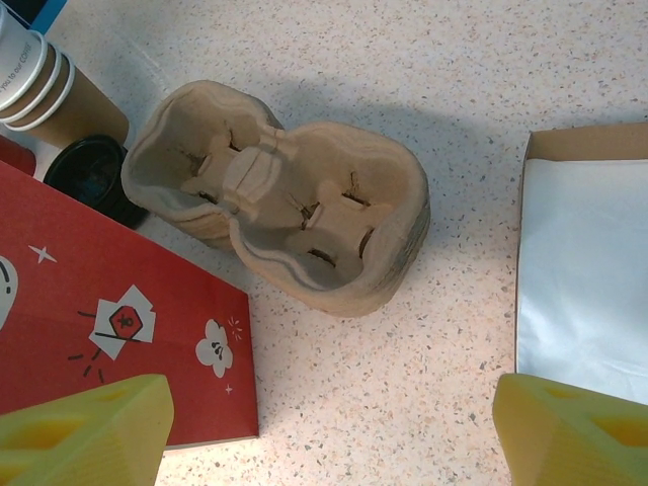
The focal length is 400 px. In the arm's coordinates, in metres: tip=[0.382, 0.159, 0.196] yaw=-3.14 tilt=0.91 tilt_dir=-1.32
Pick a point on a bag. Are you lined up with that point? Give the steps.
Bag: at (101, 334)
Where the gripper would land if lowered vertically: (418, 408)
Gap right in the picture ≈ -0.124 m
Gap up in the picture ≈ 0.029 m
Picture right, in the arm's axes = (cos(yaw), sin(yaw)) = (cos(-3.14), sin(-3.14)) = (-1.000, -0.002)
Picture up, in the arm's axes = (-sin(yaw), cos(yaw)) = (0.002, -1.000)
Move = gap right × picture right + gap up × picture up = -0.124 × (-1.000, -0.002) + 0.029 × (0.002, -1.000) = (0.124, -0.029) m
New position = tip + move = (0.382, 0.159) + (0.124, -0.029) = (0.506, 0.130) m
Distance to move = √(0.124² + (-0.029)²) = 0.127 m
Lined up (within 0.02 m)? 0.127 ≥ 0.02, so no
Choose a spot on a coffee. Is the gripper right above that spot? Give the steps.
Coffee: at (89, 177)
Where the gripper would land if lowered vertically: (418, 408)
Gap right in the picture ≈ -0.290 m
Gap up in the picture ≈ 0.209 m
Picture right, in the arm's axes = (cos(yaw), sin(yaw)) = (cos(-3.14), sin(-3.14)) = (-1.000, -0.002)
Picture up, in the arm's axes = (-sin(yaw), cos(yaw)) = (0.002, -1.000)
Move = gap right × picture right + gap up × picture up = -0.290 × (-1.000, -0.002) + 0.209 × (0.002, -1.000) = (0.290, -0.208) m
New position = tip + move = (0.382, 0.159) + (0.290, -0.208) = (0.672, -0.049) m
Distance to move = √(0.290² + (-0.208)²) = 0.357 m
Lined up (within 0.02 m)? 0.357 ≥ 0.02, so no
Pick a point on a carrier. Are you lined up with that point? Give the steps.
Carrier: at (294, 203)
Where the gripper would land if lowered vertically: (418, 408)
Gap right in the picture ≈ -0.060 m
Gap up in the picture ≈ 0.123 m
Picture right, in the arm's axes = (cos(yaw), sin(yaw)) = (cos(-3.14), sin(-3.14)) = (-1.000, -0.002)
Picture up, in the arm's axes = (-sin(yaw), cos(yaw)) = (0.002, -1.000)
Move = gap right × picture right + gap up × picture up = -0.060 × (-1.000, -0.002) + 0.123 × (0.002, -1.000) = (0.060, -0.123) m
New position = tip + move = (0.382, 0.159) + (0.060, -0.123) = (0.442, 0.036) m
Distance to move = √(0.060² + (-0.123)²) = 0.137 m
Lined up (within 0.02 m)? 0.137 ≥ 0.02, so no
